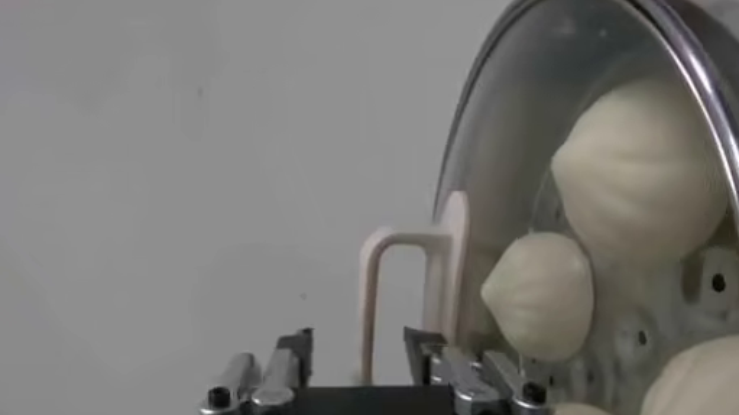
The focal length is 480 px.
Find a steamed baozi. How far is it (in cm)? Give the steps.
Location: (537, 292)
Opposite edges: (537, 233), (537, 359)
Apparent size = 359 - 233 = 126 px
Physical size ≈ 7.9 cm
Distance = focal length · physical size / apparent size = 480 · 7.9 / 126 = 30.1 cm
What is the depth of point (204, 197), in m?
0.56
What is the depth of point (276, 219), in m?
0.56
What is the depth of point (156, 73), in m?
0.55
